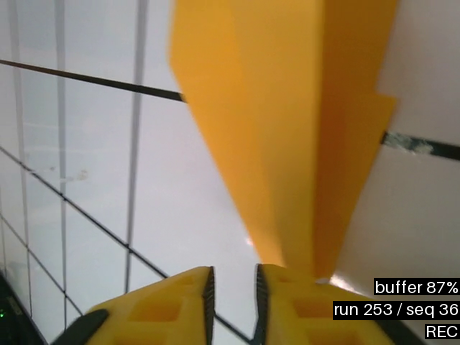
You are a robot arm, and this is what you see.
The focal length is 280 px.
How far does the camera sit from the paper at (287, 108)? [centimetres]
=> 9.8 cm
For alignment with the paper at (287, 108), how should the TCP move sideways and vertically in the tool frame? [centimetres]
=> right: 1.8 cm; up: 4.9 cm
